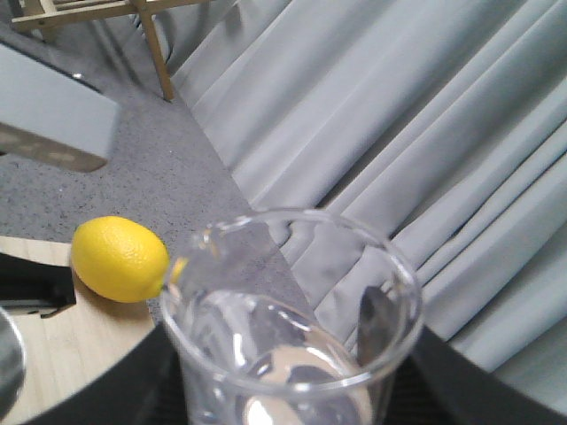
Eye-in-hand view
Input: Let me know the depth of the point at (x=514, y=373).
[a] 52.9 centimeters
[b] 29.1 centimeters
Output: a
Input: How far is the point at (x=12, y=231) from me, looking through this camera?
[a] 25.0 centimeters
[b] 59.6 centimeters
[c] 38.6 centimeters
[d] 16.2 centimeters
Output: c
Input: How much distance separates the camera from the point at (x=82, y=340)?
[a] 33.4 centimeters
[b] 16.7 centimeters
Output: a
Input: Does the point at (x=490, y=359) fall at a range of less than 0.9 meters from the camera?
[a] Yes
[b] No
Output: a
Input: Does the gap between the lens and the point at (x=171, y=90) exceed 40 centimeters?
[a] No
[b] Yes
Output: b
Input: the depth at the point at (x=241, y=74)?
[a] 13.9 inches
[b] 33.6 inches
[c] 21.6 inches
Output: b
